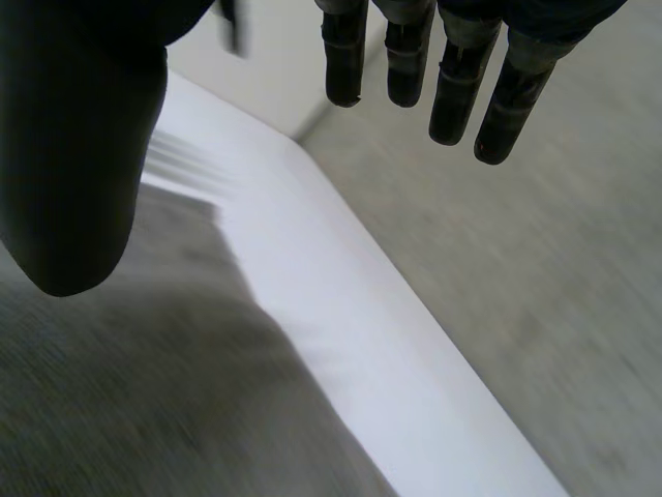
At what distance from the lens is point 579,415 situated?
1.774ft

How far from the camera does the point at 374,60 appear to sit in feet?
2.792

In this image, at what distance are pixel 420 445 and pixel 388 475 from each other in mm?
69

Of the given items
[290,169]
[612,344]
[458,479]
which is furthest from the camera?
[290,169]

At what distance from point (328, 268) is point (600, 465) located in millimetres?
433

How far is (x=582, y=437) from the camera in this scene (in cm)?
53.4

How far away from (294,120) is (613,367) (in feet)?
2.324

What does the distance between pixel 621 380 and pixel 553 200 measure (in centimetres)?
25.9

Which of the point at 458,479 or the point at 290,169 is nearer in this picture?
the point at 458,479

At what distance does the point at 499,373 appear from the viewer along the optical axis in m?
0.606

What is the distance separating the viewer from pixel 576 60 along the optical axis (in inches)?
24.39

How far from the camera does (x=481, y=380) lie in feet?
2.026

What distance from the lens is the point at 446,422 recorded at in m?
0.421

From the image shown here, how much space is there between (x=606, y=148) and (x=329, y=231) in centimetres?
41.4

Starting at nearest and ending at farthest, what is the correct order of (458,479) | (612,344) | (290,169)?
(458,479)
(612,344)
(290,169)

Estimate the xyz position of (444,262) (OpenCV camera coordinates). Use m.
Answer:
(0.197, 0.029, 0.686)

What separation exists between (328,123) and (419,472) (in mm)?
729

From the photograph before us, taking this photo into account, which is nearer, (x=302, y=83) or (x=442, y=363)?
(x=442, y=363)

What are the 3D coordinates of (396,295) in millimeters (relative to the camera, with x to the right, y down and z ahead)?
(106, 77, 622)

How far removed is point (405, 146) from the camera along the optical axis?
76.8 centimetres

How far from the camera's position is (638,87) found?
0.567m

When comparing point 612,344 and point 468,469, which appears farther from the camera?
point 612,344

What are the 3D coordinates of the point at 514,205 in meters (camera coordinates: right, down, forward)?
(0.293, -0.062, 0.636)
